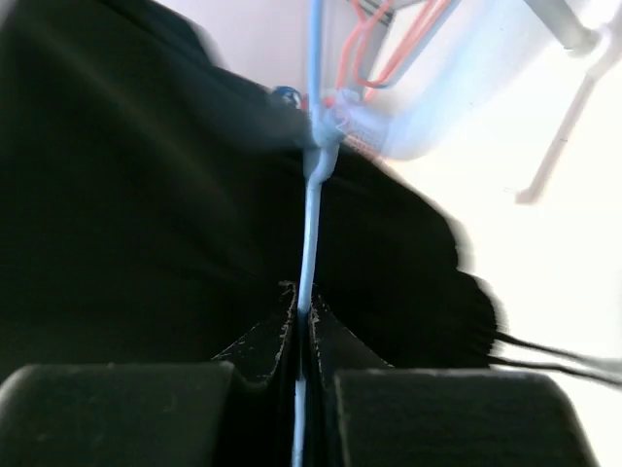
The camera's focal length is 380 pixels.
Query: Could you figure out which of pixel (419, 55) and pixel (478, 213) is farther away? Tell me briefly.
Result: Of pixel (419, 55) and pixel (478, 213), the one with the larger depth is pixel (419, 55).
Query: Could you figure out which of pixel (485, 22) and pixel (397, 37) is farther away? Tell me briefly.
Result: Of pixel (485, 22) and pixel (397, 37), the one with the larger depth is pixel (397, 37).
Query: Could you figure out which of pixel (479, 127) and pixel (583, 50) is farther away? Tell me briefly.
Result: Of pixel (479, 127) and pixel (583, 50), the one with the larger depth is pixel (479, 127).
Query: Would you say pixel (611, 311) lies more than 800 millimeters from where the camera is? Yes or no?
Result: no
